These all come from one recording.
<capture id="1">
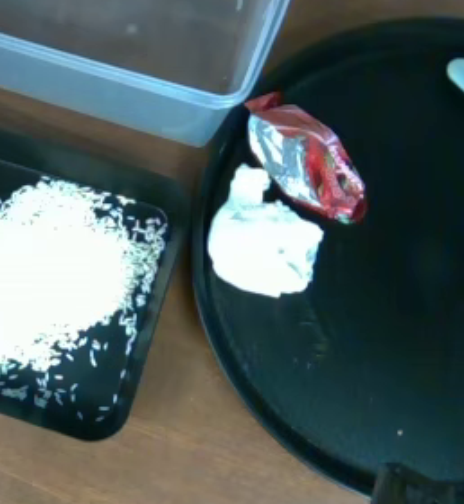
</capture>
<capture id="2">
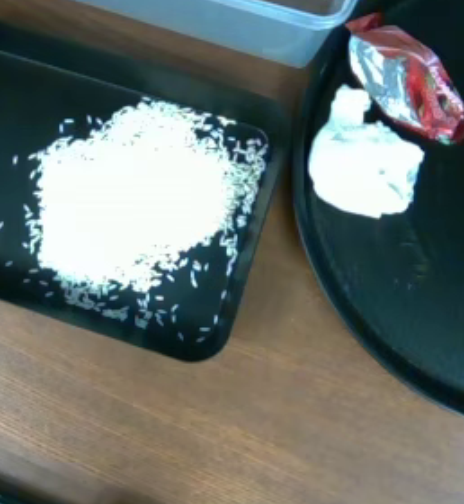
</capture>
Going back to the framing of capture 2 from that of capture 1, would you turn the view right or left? left
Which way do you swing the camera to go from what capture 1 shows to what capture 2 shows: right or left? left
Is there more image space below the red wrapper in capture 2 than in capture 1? yes
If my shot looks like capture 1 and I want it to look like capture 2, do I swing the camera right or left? left
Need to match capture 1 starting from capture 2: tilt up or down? up
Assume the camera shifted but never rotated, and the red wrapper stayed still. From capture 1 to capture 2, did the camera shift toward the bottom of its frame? yes
